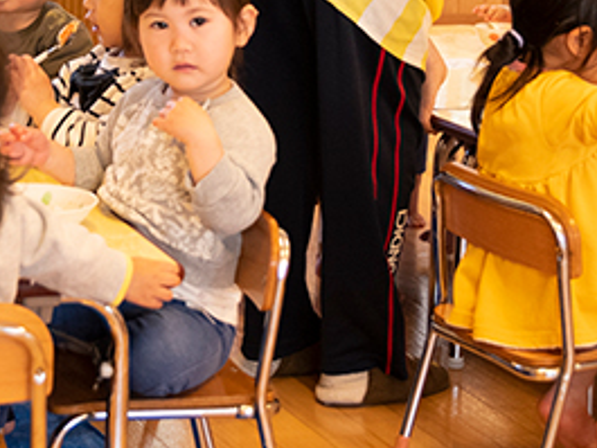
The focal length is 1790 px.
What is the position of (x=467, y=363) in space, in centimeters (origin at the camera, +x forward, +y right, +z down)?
(358, 33, 28)

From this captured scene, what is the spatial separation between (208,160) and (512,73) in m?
0.69

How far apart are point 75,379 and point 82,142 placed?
0.42 meters

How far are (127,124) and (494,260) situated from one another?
641 millimetres

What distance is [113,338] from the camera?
2042 mm

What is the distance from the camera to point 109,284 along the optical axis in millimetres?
2019

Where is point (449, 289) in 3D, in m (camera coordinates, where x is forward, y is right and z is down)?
(3.04, 0.25, 0.11)

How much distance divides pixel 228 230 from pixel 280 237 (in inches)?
4.1

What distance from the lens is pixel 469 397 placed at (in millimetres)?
3350

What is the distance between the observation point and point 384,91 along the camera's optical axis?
316cm

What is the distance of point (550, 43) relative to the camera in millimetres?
2704

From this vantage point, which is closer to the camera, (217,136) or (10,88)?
(10,88)

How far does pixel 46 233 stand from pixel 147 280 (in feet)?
0.48

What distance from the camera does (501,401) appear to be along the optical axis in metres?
3.33

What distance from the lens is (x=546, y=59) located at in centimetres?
273

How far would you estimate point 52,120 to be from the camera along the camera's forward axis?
266 cm

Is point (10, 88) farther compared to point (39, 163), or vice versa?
point (39, 163)

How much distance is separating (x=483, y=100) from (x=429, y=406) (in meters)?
0.69

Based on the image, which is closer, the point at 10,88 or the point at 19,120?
the point at 10,88

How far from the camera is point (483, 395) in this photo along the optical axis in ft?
11.1

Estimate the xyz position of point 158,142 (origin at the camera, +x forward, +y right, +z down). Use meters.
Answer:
(2.46, -0.19, -0.11)
